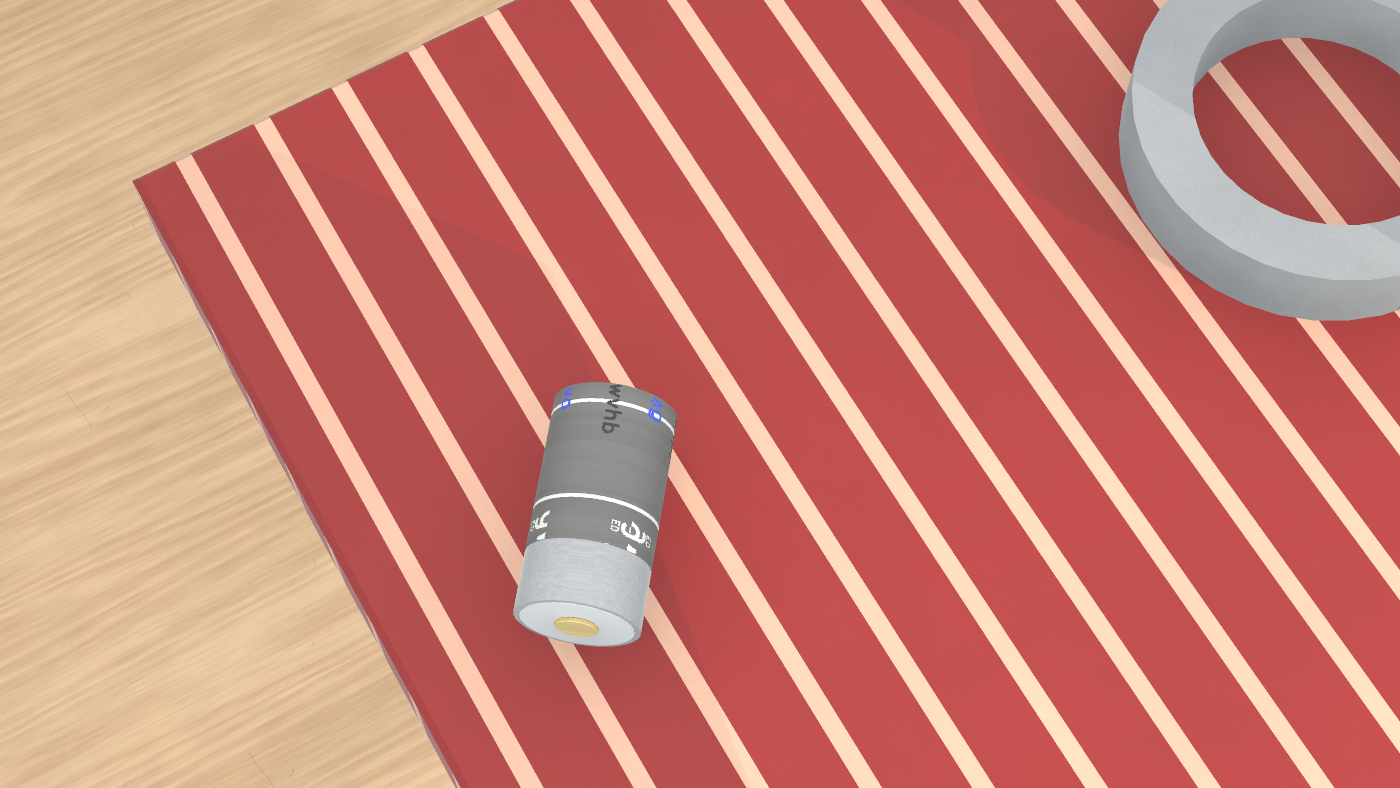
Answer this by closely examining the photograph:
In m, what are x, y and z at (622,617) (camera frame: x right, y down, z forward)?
(-0.019, 0.056, 0.605)

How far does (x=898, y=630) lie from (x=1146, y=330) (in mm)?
113

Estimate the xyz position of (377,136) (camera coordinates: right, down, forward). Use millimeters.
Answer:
(-93, -74, 695)

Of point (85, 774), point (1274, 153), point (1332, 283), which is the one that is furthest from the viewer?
point (85, 774)

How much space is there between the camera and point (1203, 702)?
622mm

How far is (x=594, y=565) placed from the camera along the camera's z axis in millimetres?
604

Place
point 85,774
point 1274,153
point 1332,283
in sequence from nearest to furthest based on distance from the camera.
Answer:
point 1332,283, point 1274,153, point 85,774

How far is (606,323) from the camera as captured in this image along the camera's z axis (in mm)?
669

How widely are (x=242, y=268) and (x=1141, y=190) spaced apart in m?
0.252

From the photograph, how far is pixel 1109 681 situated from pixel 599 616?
0.134 meters

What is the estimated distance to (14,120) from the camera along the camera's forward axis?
1520 mm

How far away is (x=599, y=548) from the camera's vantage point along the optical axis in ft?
1.988

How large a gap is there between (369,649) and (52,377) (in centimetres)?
26.3

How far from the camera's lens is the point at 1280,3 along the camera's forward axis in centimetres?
68.9

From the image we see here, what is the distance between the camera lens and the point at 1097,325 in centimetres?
66.8

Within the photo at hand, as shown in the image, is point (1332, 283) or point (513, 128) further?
point (513, 128)

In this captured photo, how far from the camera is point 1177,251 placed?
0.672 metres

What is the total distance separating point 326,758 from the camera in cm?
134.3

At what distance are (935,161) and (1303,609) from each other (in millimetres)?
163

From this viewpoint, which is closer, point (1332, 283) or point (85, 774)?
point (1332, 283)

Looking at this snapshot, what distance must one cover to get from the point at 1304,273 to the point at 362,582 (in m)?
0.264

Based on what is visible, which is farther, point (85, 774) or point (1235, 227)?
point (85, 774)

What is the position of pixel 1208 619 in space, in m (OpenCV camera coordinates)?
(0.133, 0.059, 0.631)
